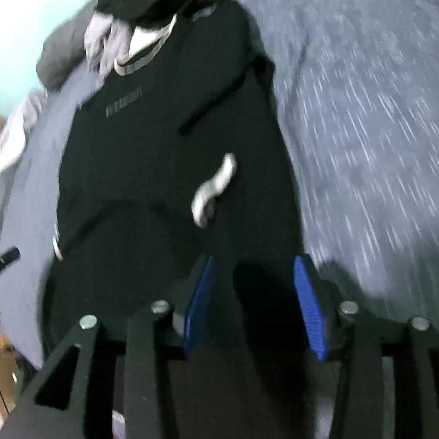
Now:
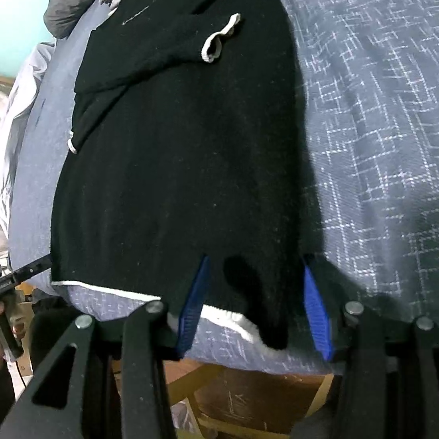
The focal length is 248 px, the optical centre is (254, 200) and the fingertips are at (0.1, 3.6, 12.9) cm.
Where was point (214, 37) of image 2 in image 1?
[207, 197]
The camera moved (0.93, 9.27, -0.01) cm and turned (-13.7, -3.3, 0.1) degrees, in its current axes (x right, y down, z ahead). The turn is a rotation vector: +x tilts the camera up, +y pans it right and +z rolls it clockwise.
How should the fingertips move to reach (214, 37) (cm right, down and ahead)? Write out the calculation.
Same point in image 1: (207, 197)
Lens distortion: too large to triangulate
Estimated depth ≈ 17.8 cm
Right of the camera ≈ -3.4 cm
Down from the camera ≈ -14.1 cm
Offset = (right, down, depth) - fingertips = (-3.4, -14.1, 17.8) - (0.1, 3.6, 12.9) = (-3.5, -17.7, 4.9) cm
Between the fingers? no
